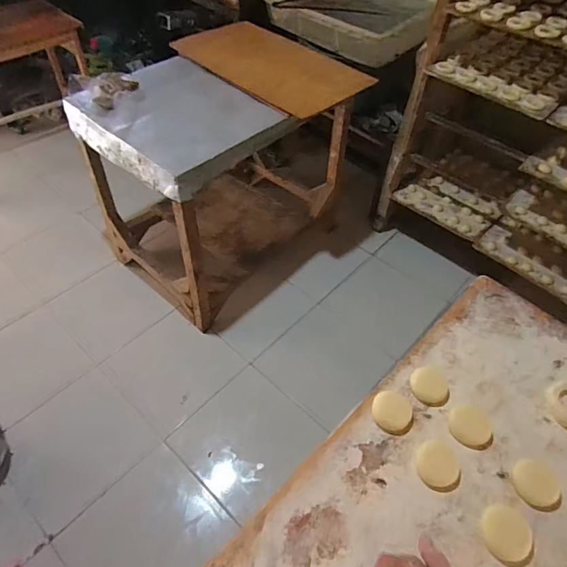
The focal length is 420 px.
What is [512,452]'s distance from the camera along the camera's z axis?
1.663ft

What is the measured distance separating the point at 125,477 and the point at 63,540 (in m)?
0.222

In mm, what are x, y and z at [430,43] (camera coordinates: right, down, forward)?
(494, -811, 1432)

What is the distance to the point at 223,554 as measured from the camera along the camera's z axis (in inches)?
17.07

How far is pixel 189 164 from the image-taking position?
121.5 cm

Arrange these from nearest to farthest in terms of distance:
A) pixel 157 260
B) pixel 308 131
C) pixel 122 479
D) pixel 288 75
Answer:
1. pixel 122 479
2. pixel 288 75
3. pixel 157 260
4. pixel 308 131

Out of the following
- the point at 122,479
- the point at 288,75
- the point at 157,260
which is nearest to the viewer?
the point at 122,479

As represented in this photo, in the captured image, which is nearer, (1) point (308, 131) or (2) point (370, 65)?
(2) point (370, 65)

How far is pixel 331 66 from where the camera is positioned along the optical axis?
1.549 metres

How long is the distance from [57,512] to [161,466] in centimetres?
31.4

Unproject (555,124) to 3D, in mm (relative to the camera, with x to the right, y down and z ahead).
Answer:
(802, -471, 1253)

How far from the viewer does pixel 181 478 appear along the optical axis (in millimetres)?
1368

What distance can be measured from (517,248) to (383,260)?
55.8 cm

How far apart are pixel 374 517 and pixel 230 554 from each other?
0.156 m

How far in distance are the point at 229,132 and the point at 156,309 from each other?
2.573 ft

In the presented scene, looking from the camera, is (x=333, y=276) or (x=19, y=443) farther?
(x=333, y=276)

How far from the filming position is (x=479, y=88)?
1.358 metres

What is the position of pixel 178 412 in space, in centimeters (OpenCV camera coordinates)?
(-36.5, 44.8, 147.6)

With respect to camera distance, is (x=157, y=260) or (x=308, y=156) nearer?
(x=157, y=260)

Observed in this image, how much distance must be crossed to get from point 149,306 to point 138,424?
0.478 metres

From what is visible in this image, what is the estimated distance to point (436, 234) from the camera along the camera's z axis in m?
2.154

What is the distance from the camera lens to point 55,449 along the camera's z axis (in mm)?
1370

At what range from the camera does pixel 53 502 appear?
4.220ft
